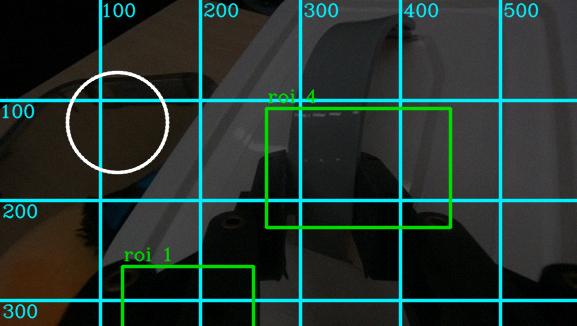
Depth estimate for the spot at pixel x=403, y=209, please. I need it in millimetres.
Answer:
74 mm.
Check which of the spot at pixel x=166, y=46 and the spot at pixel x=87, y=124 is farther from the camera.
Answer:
The spot at pixel x=166, y=46.
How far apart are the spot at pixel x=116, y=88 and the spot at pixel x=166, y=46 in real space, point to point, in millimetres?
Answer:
296 mm.
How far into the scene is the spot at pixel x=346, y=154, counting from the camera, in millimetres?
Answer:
96 mm.
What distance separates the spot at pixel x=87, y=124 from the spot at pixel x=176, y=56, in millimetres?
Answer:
185 mm.
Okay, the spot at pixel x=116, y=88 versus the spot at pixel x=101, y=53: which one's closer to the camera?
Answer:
The spot at pixel x=116, y=88.
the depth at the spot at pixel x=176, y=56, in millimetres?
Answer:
496 mm.
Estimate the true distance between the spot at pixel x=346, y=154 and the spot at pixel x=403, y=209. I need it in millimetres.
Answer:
28 mm.
